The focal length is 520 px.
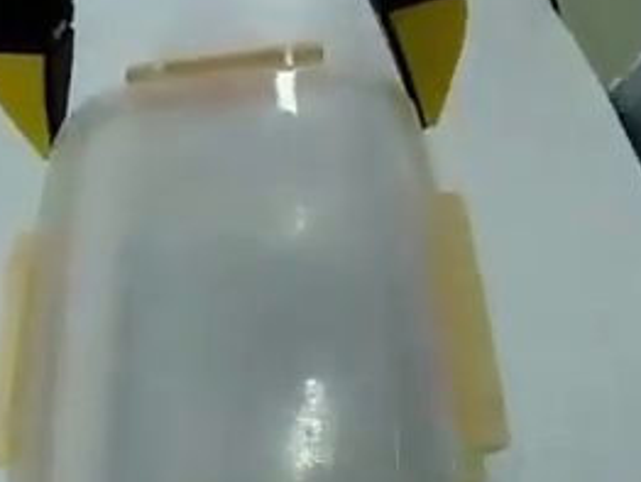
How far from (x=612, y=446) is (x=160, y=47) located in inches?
11.63

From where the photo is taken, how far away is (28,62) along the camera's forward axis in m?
0.112

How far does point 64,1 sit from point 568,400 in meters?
0.206

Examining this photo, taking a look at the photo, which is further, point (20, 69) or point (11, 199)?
point (11, 199)

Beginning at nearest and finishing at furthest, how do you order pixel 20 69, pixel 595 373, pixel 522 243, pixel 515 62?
pixel 20 69 < pixel 595 373 < pixel 522 243 < pixel 515 62

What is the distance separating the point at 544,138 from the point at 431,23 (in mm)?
146

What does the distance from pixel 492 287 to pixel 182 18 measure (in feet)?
0.759

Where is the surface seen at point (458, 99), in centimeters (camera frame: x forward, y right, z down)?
(24.8, 7.0, -7.2)

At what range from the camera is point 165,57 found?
0.880ft

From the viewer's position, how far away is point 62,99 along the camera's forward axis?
0.419 feet

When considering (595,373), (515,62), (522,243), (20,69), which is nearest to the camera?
(20,69)

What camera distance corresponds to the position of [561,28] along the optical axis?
0.285 metres

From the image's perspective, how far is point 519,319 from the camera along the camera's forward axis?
190mm

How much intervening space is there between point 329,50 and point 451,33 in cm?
15.7

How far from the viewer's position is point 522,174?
22.5 centimetres

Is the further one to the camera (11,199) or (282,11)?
(282,11)

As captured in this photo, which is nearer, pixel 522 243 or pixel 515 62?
pixel 522 243

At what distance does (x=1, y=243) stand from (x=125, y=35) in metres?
0.149

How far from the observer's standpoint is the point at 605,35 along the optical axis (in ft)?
5.245

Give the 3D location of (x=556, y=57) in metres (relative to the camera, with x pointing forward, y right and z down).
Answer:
(0.269, 0.139, -0.111)

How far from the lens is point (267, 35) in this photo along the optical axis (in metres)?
0.274

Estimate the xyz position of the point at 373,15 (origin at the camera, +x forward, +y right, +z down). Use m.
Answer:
(0.282, 0.033, -0.132)

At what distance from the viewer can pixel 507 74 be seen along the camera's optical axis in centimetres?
25.9
